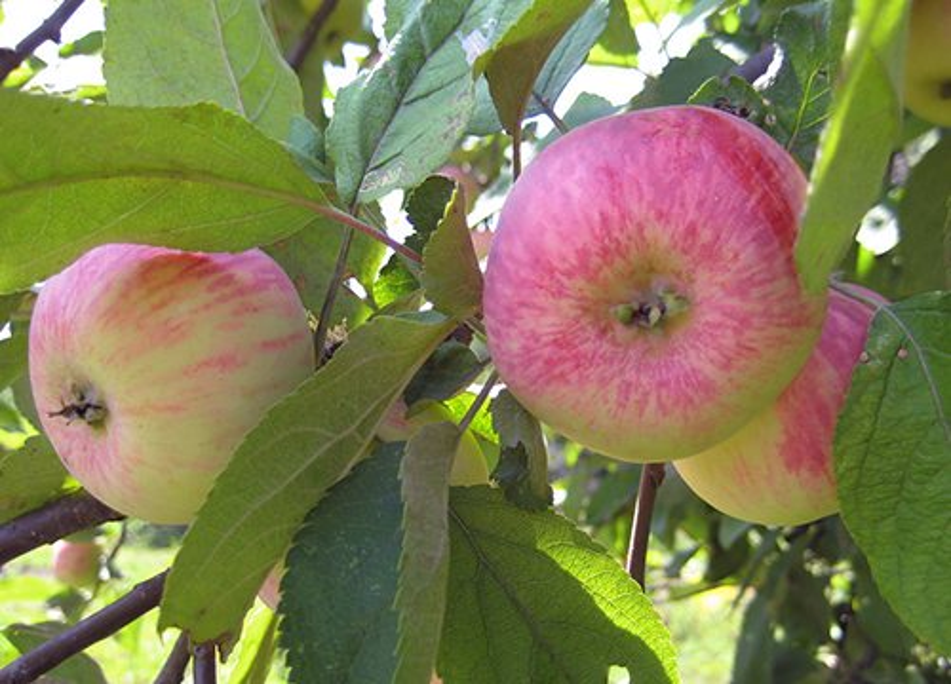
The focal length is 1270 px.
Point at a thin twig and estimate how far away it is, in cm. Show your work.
Pixel: (331, 295)
Endpoints: (318, 367), (349, 227)
Apparent size = √((349 − 318)² + (367 − 227)²) = 143 px
Physical size ≈ 3.4 cm
Distance = focal length × physical size ÷ apparent size = 1270 × 3.4 ÷ 143 = 30.2 cm
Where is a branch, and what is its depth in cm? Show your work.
Pixel: (643, 521)
Endpoints: (636, 580), (653, 464)
Apparent size = √((653 − 636)² + (580 − 464)²) = 117 px
Physical size ≈ 3.2 cm
Distance = focal length × physical size ÷ apparent size = 1270 × 3.2 ÷ 117 = 34.7 cm
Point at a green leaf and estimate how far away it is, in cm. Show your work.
Pixel: (290, 472)
Endpoints: (164, 627), (430, 312)
Apparent size = √((430 − 164)² + (627 − 312)²) = 412 px
Physical size ≈ 8.4 cm
Distance = focal length × physical size ÷ apparent size = 1270 × 8.4 ÷ 412 = 25.9 cm
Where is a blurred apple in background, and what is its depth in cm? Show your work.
Pixel: (788, 434)
Endpoints: (737, 517), (877, 295)
Apparent size = √((877 − 737)² + (517 − 295)²) = 262 px
Physical size ≈ 5.8 cm
Distance = focal length × physical size ÷ apparent size = 1270 × 5.8 ÷ 262 = 28.1 cm
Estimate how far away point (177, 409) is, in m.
0.271
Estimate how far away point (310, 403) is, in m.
0.258
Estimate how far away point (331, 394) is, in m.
0.261
